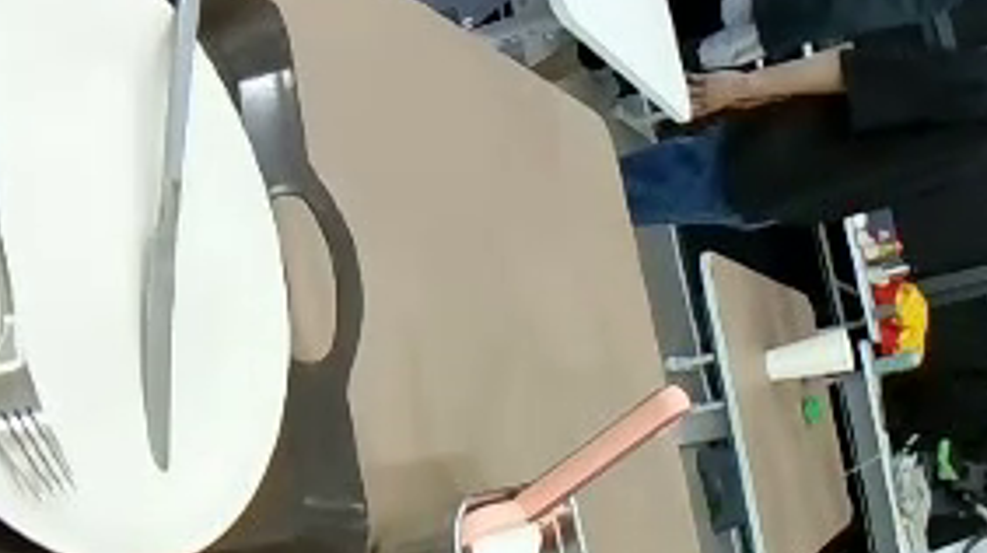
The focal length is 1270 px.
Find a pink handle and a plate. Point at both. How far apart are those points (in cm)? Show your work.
Pink handle: pixel (670, 400), depth ≈ 67.0 cm
Plate: pixel (71, 26), depth ≈ 46.2 cm
Difference in the image plane ≈ 29.0 cm
Depth difference = 67.0 − 46.2 = 20.8 cm
Distance = √(difference in the image plane² + depth difference²) = √(29.0² + 20.8²) = 35.7 cm
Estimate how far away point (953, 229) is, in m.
3.794
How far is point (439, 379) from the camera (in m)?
0.763
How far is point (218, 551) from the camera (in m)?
0.514
